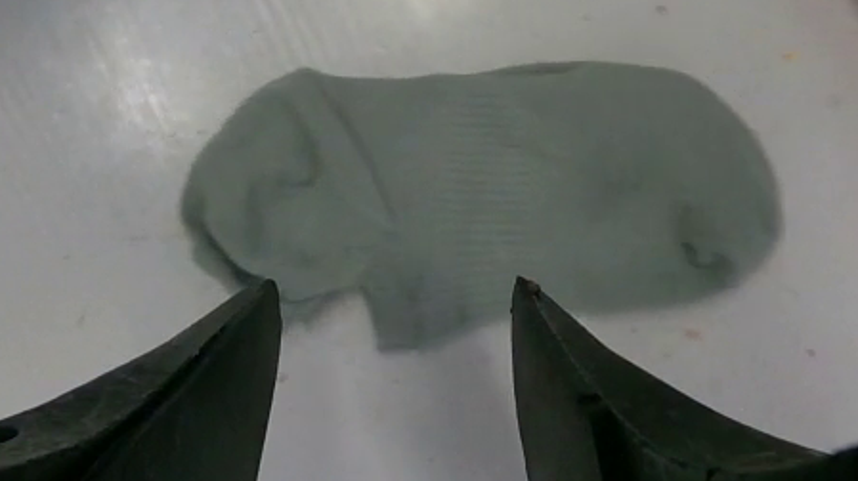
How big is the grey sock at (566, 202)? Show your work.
True size ≈ 18.8 cm
Edges: (184, 213), (776, 197)
Size in pixels = √((776 − 184)² + (213 − 197)²) = 592 px
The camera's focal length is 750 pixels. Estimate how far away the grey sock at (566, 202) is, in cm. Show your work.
Depth = focal length × true size / size in pixels = 750 × 18.8 / 592 = 23.8 cm
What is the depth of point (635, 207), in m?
0.239
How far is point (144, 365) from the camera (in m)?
0.101
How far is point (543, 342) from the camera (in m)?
0.111
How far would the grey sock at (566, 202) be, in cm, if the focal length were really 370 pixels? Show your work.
Depth = focal length × true size / size in pixels = 370 × 18.8 / 592 = 11.8 cm
